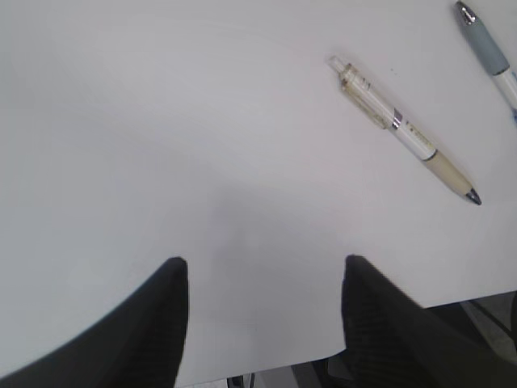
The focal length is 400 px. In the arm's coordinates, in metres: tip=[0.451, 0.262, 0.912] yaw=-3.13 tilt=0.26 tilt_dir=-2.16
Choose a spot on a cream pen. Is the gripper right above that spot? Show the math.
Cream pen: at (404, 133)
Where the gripper would land: (230, 192)
Offset right in the image ≈ 0.117 m
Offset up in the image ≈ 0.040 m
Image right, in the arm's axes = (cos(yaw), sin(yaw)) = (cos(-3.13), sin(-3.13)) = (-1.000, -0.012)
Image up, in the arm's axes = (-sin(yaw), cos(yaw)) = (0.012, -1.000)
Move = offset right × image right + offset up × image up = 0.117 × (-1.000, -0.012) + 0.040 × (0.012, -1.000) = (-0.117, -0.041) m
Goal = tip + move = (0.451, 0.262) + (-0.117, -0.041) = (0.334, 0.221) m
Distance to move = √((-0.117)² + (-0.041)²) = 0.124 m
Lined up (within 0.02 m)? 0.124 ≥ 0.02, so no
